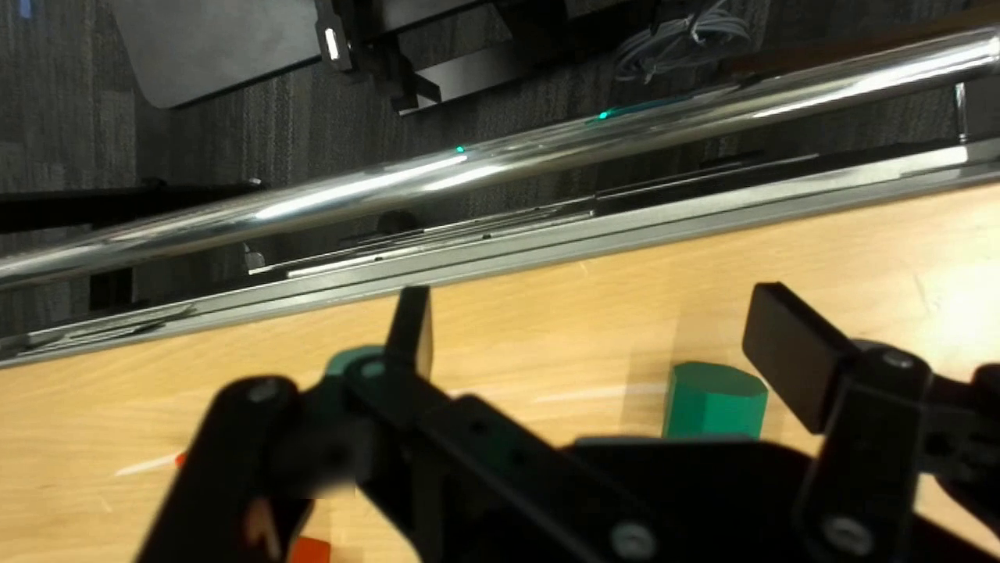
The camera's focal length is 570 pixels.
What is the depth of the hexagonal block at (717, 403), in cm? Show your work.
Real span ~ 3.9 cm
Edge pixels: (667, 398), (765, 409)
Apparent span = sqrt((765 - 667)**2 + (409 - 398)**2) = 99 px
Distance from the camera = focal length * real span / apparent span = 570 * 3.9 / 99 = 22.5 cm
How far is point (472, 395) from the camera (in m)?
0.098
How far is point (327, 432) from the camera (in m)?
0.110
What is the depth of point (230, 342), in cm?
31.2
